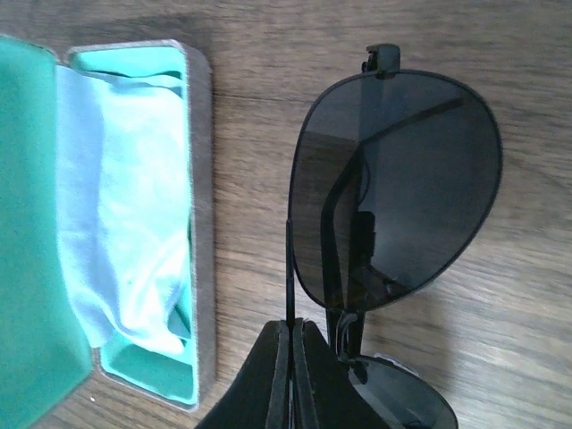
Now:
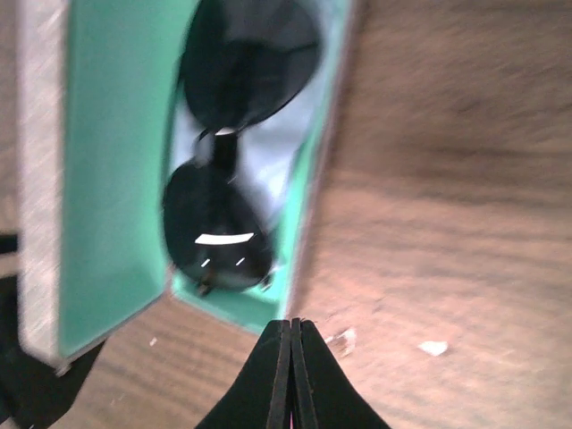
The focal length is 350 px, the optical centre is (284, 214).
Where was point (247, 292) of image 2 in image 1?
[163, 360]
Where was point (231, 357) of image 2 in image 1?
[160, 416]
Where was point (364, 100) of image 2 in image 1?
[238, 187]
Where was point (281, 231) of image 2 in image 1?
[183, 307]
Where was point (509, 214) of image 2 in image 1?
hidden
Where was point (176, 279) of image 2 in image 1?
[95, 351]
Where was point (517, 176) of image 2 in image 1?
hidden
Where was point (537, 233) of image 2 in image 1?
[400, 318]
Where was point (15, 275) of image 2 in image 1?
out of view
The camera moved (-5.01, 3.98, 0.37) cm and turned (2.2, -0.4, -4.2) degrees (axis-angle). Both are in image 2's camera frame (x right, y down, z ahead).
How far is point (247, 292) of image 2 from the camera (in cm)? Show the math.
Match in image 1: (163, 360)
Lens distortion: small
Corrected for the turn = (163, 360) rotated by (-2.2, 0.4, 4.2) degrees = (153, 366)
Parallax in x = 153 - 247 = -94 px
Pixels from centre = 153 - 284 = -131 px
Depth = (focal length * move right - pixels from centre * move ahead) / parallax = (350 * (-5.01) - (-131) * 0.37) / (-94) = (-1753.5 - (-48.47)) / (-94) = -1705.03 / (-94) = 18.1 cm
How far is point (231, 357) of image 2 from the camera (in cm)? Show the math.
Match in image 1: (160, 416)
Lens distortion: small
Corrected for the turn = (160, 416) rotated by (-2.2, 0.4, 4.2) degrees = (145, 424)
Parallax in x = 145 - 231 = -86 px
Pixels from centre = 145 - 284 = -139 px
Depth = (focal length * move right - pixels from centre * move ahead) / parallax = (350 * (-5.01) - (-139) * 0.37) / (-86) = (-1753.5 - (-51.43)) / (-86) = -1702.07 / (-86) = 19.8 cm
